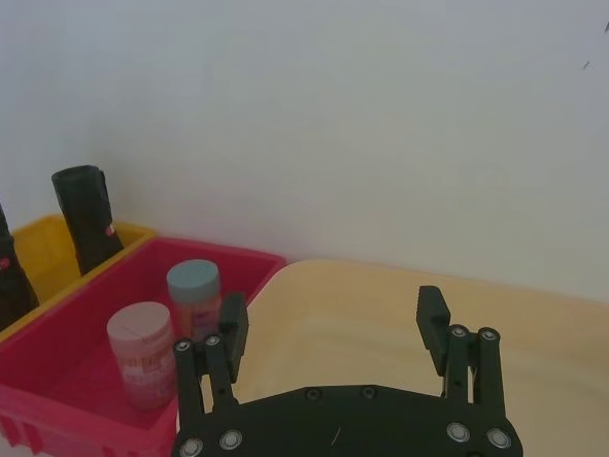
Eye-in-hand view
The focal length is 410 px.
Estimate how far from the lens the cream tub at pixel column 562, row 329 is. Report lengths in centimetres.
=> 36.7
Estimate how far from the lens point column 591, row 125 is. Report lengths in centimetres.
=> 30.9
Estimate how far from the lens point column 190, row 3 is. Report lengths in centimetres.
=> 39.0
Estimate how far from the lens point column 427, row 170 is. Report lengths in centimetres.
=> 36.8
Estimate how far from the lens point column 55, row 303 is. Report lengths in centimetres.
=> 37.9
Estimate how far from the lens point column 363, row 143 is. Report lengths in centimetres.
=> 38.1
